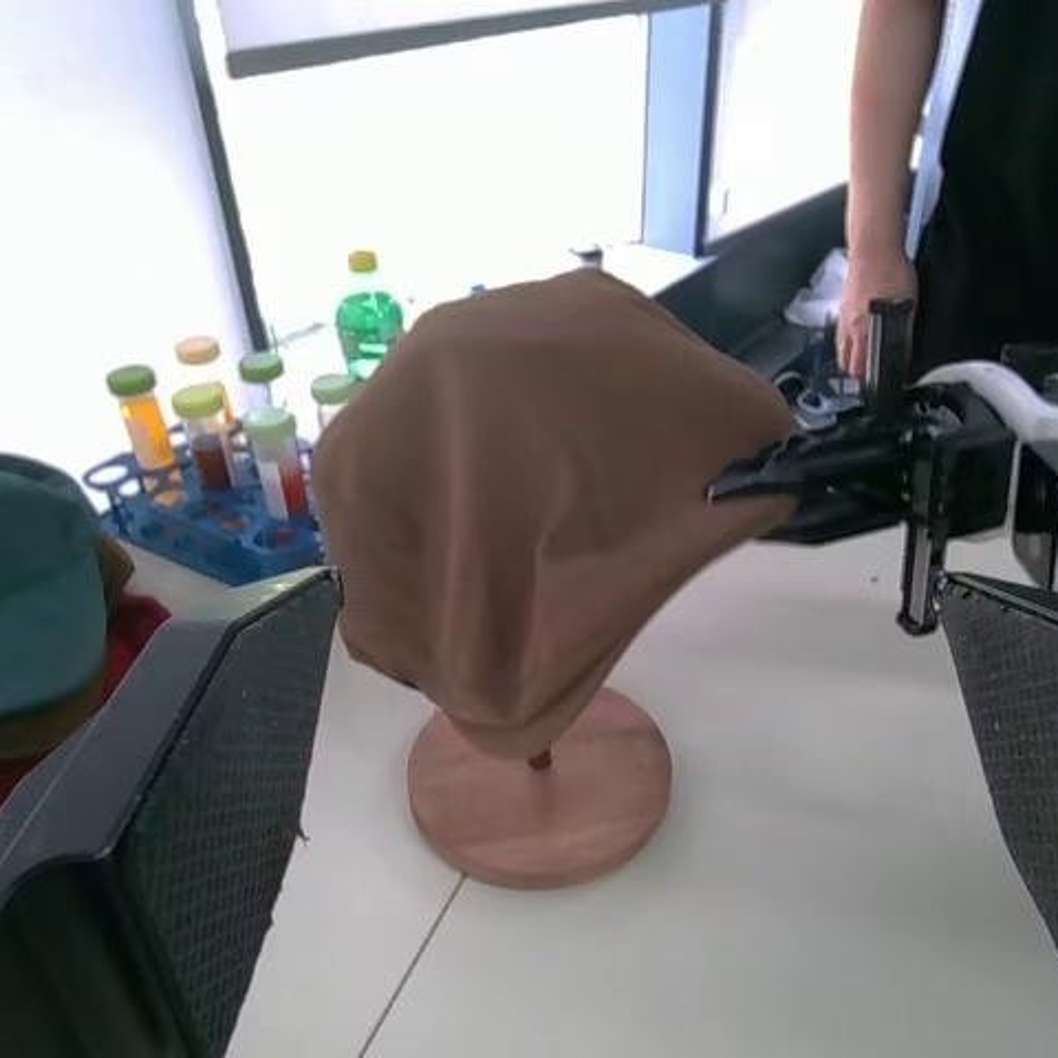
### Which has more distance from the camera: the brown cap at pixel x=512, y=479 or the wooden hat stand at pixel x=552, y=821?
the wooden hat stand

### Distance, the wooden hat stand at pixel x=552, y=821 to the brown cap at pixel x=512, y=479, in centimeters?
20.9 centimeters

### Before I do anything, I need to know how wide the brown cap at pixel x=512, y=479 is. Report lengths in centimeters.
17.5 centimeters

